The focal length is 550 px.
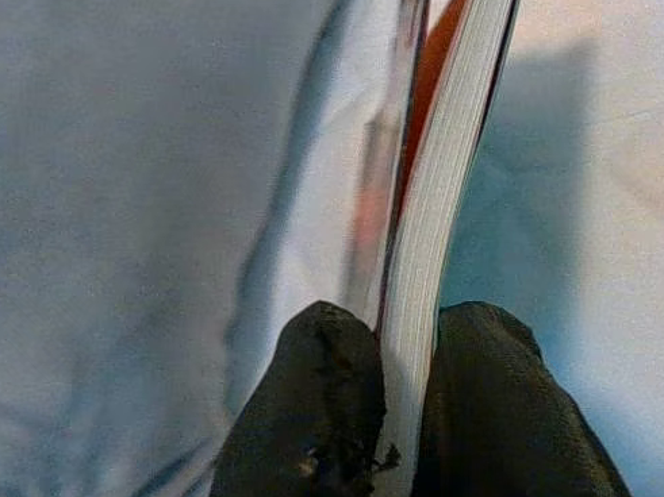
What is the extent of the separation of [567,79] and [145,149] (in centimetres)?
19.3

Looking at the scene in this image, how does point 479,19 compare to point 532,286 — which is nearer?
point 479,19

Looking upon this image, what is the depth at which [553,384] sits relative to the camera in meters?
0.068

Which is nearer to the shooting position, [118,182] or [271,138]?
[118,182]

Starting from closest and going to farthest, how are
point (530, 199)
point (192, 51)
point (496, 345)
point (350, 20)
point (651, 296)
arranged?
point (496, 345)
point (651, 296)
point (530, 199)
point (192, 51)
point (350, 20)

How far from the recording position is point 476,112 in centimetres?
9.1

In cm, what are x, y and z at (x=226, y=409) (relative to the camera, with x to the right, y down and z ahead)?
(-5.4, 8.4, 28.3)

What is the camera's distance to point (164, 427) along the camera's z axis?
24.8 centimetres

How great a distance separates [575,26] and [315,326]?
23.9cm

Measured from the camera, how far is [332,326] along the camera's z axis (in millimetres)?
77

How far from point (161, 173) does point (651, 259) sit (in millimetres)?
208

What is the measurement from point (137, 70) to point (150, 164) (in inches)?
1.77

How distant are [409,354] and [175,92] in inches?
9.11

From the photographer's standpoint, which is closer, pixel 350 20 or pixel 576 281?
pixel 576 281

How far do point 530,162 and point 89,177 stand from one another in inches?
7.45

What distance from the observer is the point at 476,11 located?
94 mm

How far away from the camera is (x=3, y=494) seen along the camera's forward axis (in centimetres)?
21.2

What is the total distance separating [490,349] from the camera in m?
0.072

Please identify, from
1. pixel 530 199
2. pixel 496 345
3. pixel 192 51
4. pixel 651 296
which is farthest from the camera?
pixel 192 51

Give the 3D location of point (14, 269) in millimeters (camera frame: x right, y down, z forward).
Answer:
(-124, 8, 218)

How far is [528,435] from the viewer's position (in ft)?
0.204

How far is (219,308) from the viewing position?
0.946 ft

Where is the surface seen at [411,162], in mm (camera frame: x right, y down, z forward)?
(13, -14, 88)
